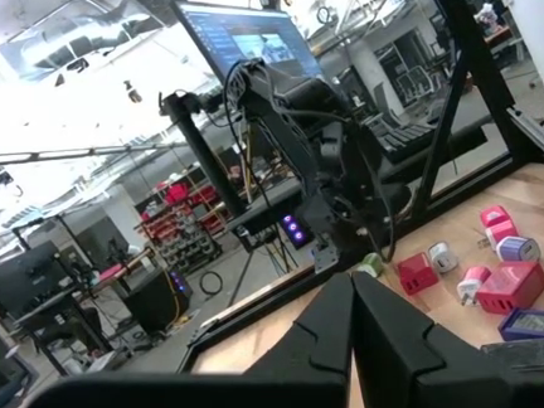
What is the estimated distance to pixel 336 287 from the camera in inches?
3.61

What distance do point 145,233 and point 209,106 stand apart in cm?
441.3

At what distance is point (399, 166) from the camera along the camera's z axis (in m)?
1.00

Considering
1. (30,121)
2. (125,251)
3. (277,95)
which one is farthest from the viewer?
(125,251)

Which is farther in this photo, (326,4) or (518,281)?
(326,4)

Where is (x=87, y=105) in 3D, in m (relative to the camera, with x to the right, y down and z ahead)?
(-2.160, -1.165, 5.089)

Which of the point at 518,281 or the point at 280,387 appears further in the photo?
the point at 518,281

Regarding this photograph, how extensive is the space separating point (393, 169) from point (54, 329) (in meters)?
4.58

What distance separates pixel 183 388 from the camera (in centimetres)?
3.5

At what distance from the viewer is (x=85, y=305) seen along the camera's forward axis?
186.21 inches

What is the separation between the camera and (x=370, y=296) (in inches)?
3.36

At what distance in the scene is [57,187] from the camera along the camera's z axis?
5.27 m

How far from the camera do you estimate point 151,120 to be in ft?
16.76

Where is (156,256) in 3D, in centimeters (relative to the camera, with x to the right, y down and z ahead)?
(-144.1, 66.7, 533.4)

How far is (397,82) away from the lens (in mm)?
4790

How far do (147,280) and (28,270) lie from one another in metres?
1.17

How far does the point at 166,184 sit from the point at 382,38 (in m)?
3.21

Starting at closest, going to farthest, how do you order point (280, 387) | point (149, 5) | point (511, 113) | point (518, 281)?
point (280, 387), point (518, 281), point (511, 113), point (149, 5)

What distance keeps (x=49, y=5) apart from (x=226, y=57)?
378.3cm

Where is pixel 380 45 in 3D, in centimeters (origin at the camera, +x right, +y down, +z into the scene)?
(129.0, -186.1, 473.5)

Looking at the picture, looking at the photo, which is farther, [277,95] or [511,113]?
[511,113]

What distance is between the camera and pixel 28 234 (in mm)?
5205

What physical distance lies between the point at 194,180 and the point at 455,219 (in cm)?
489.3
